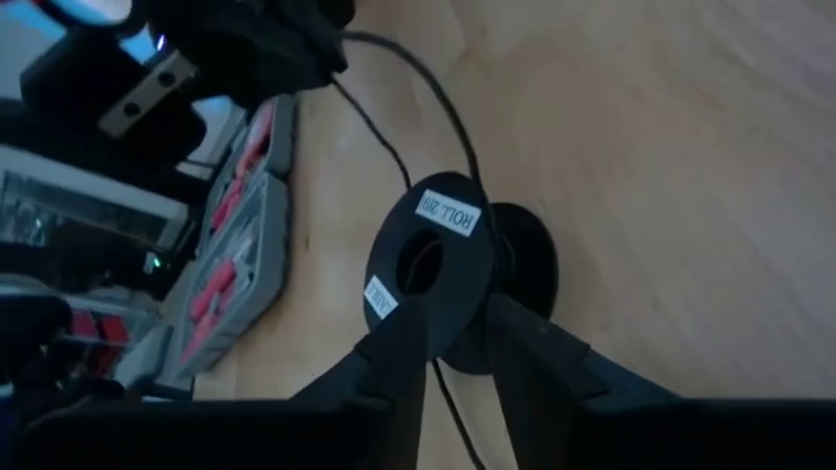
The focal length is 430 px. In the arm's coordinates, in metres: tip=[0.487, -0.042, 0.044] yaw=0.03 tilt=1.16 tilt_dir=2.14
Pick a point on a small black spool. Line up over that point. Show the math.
Small black spool: at (450, 266)
Going straight down, the gripper lands at: (561, 342)
Error right in the picture: about -0.015 m
Error up in the picture: about 0.021 m
Picture right, in the arm's axes = (cos(yaw), sin(yaw)) = (cos(0.03), sin(0.03)) = (1.000, 0.030)
Picture up, in the arm's axes = (-sin(yaw), cos(yaw)) = (-0.030, 1.000)
Move = error right * picture right + error up * picture up = -0.015 * (1.000, 0.030) + 0.021 * (-0.030, 1.000) = (-0.016, 0.021) m
New position = tip + move = (0.487, -0.042) + (-0.016, 0.021) = (0.471, -0.021) m
Length of the move = sqrt((-0.016)^2 + 0.021^2) = 0.026 m
Lined up before moving (within 0.02 m)? 0.026 >= 0.02, so no
